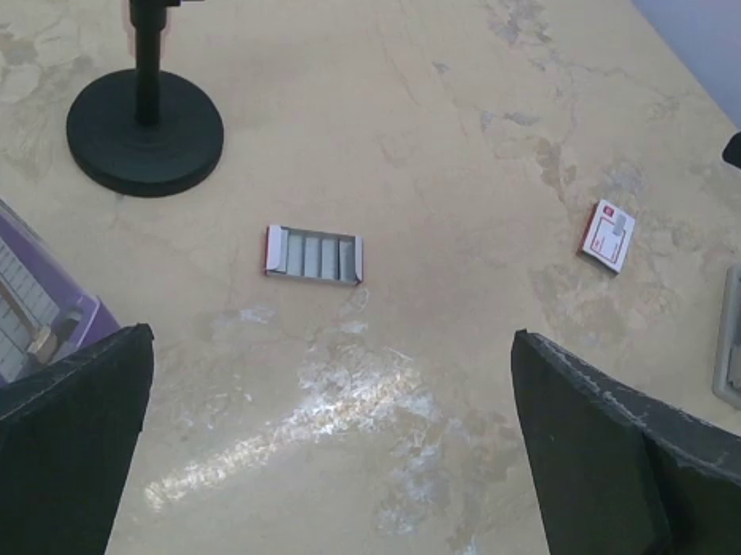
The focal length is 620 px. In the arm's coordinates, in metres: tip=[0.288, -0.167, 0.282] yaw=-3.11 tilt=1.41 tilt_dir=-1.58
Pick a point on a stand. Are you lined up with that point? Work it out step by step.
Stand: pixel (145, 133)
Going straight down, the gripper lands at: (232, 515)
Gap right in the picture ≈ -0.095 m
Gap up in the picture ≈ 0.254 m
Picture right, in the arm's axes = (cos(yaw), sin(yaw)) = (cos(-3.11), sin(-3.11)) = (-1.000, -0.032)
Picture up, in the arm's axes = (-sin(yaw), cos(yaw)) = (0.032, -1.000)
Move = gap right × picture right + gap up × picture up = -0.095 × (-1.000, -0.032) + 0.254 × (0.032, -1.000) = (0.103, -0.251) m
Target = tip + move = (0.288, -0.167) + (0.103, -0.251) = (0.391, -0.418) m
Length of the move = √(0.103² + (-0.251)²) = 0.271 m
Lined up (within 0.02 m)? 0.271 ≥ 0.02, so no
